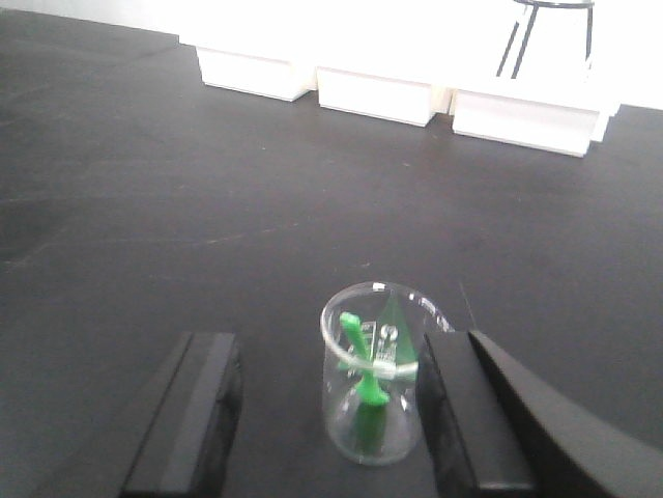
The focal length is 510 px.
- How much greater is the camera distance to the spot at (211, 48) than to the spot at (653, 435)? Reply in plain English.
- Relative to the camera, the spot at (211, 48) is deeper than the spot at (653, 435) by 36.0 centimetres.
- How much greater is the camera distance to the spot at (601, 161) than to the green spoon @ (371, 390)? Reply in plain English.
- Relative to the camera, the spot at (601, 161) is deeper than the green spoon @ (371, 390) by 29.0 centimetres.
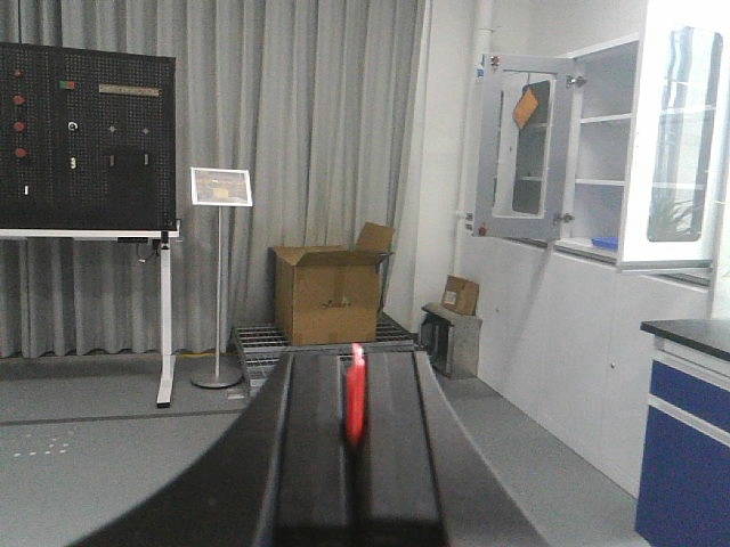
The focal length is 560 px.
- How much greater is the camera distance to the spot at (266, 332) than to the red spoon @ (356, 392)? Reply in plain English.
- Relative to the camera, the spot at (266, 332) is deeper than the red spoon @ (356, 392) by 312.3 centimetres.
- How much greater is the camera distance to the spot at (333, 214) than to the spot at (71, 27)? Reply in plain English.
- Relative to the camera, the spot at (333, 214) is deeper than the spot at (71, 27) by 57.3 centimetres.
